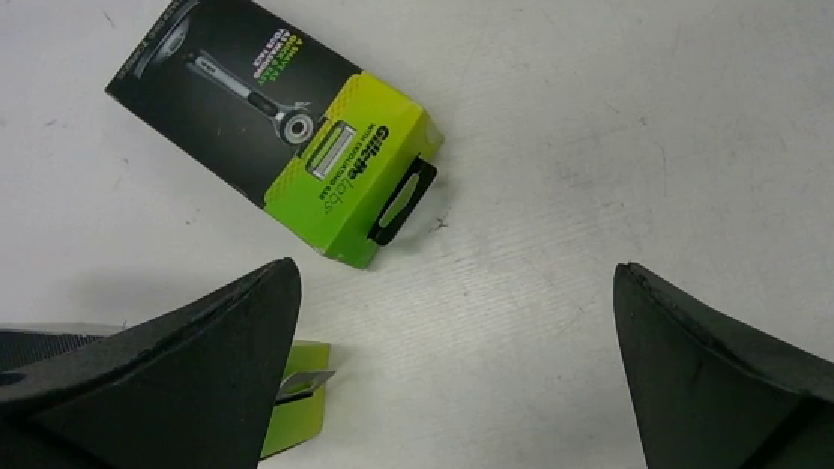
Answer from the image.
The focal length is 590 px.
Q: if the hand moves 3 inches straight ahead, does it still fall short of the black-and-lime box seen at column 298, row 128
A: Yes.
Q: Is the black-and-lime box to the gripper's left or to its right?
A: Left.
